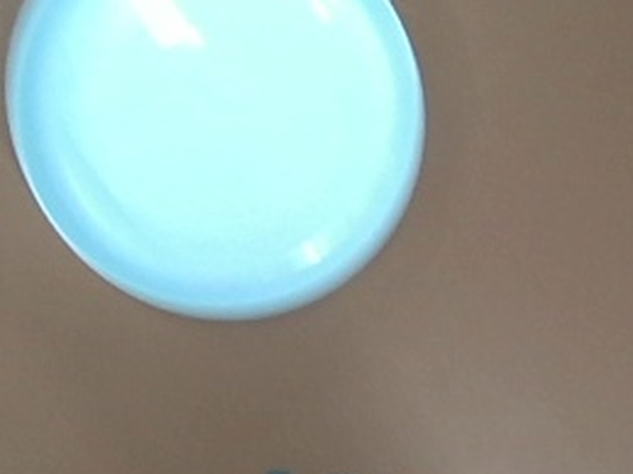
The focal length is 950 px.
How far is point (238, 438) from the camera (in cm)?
49.0
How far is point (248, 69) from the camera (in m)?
0.45
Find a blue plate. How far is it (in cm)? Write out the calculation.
Position in the image: (213, 94)
Opposite edges: (8, 103), (421, 103)
Size in the image = 421 - 8 = 413 px
True size ≈ 18.8 cm
Depth = focal length * true size / size in the image = 950 * 18.8 / 413 = 43.2 cm
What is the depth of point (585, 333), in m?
0.52
